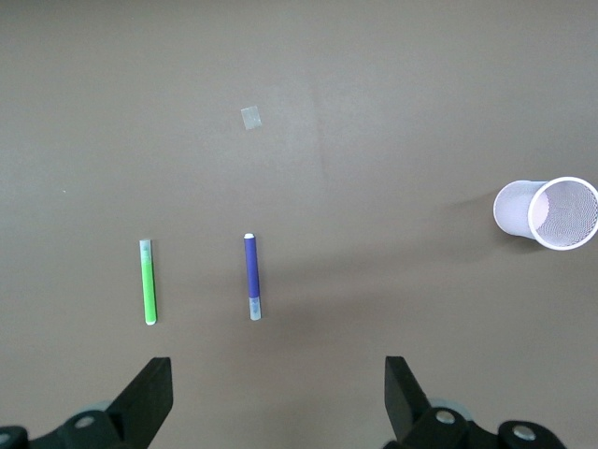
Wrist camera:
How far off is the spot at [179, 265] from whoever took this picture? It's 55.4 cm away.
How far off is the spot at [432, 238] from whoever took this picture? It's 54.2 cm away.
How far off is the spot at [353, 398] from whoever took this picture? It's 57.3 cm away.
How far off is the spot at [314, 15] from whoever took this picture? It's 50.9 cm away.
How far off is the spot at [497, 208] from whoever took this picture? It's 52.8 cm away.
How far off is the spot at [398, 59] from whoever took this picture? It's 51.3 cm away.
